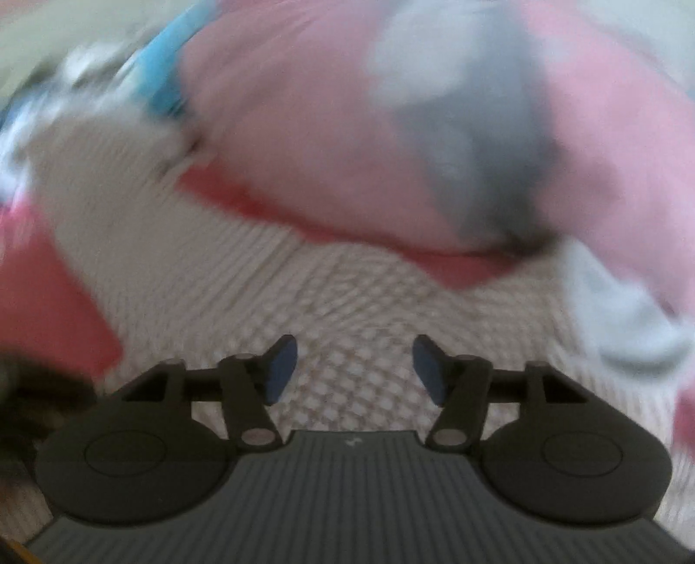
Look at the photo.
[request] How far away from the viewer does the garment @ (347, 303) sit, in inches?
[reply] 10 inches
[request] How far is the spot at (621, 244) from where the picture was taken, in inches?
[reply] 5 inches
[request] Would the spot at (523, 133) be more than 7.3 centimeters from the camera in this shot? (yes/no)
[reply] yes
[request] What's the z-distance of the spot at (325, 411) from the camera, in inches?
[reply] 7 inches
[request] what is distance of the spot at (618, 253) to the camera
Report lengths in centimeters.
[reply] 13 centimeters
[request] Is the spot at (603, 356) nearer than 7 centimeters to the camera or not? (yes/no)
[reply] no
